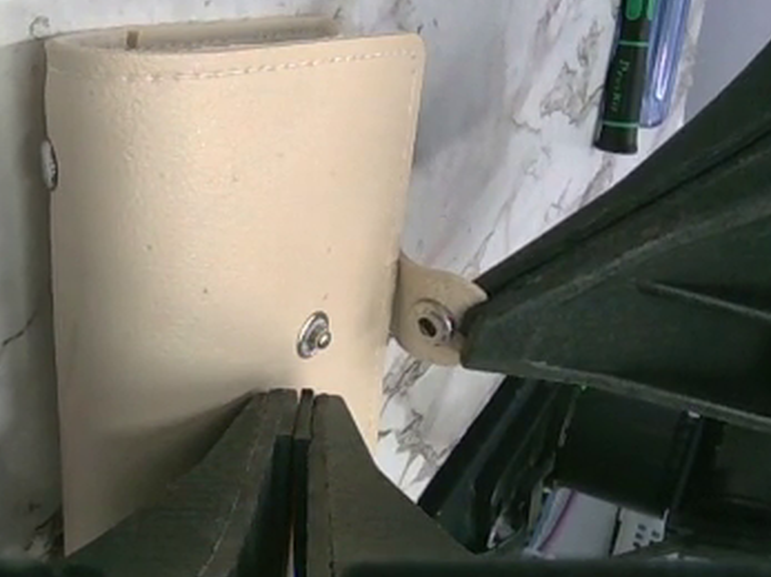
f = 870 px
[request] How far would my fingertips travel in a straight line to get to the tan pouch at (232, 158), in centimeters? A rough figure will do. Write numbers in words.
[reply] Five centimetres.
